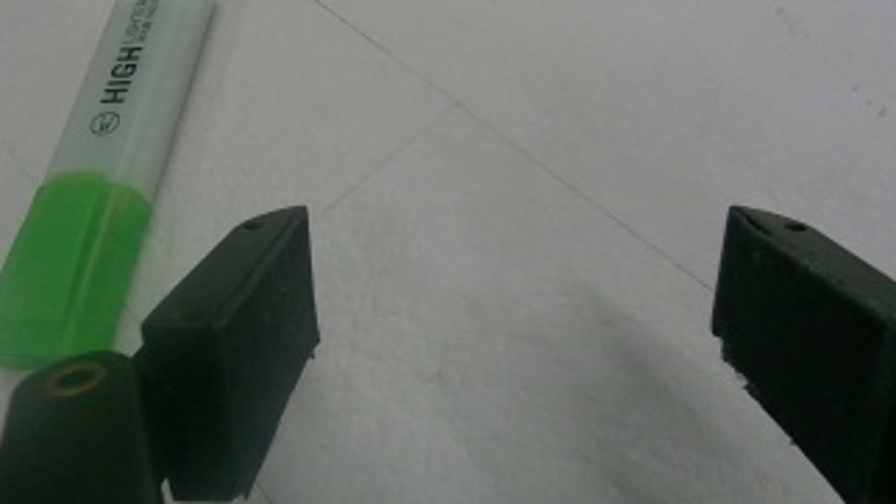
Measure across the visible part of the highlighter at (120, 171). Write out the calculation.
True span ≈ 2.4 cm
Opposite edges: (58, 148), (157, 185)
Span in pixels = √((157 - 58)² + (185 - 148)²) = 106 px
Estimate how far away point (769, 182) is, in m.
0.15
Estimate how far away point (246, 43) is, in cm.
17.7
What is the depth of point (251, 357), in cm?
7.3
